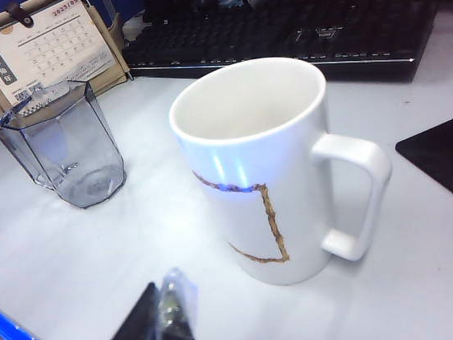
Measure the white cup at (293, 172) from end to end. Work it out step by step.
Actual size ≈ 12.4 cm
Edges: (241, 62), (332, 254)
Size in pixels = √((332 − 241)² + (254 − 62)²) = 212 px
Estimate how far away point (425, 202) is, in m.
0.253
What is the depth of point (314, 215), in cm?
20.1
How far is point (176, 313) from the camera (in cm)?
8.3
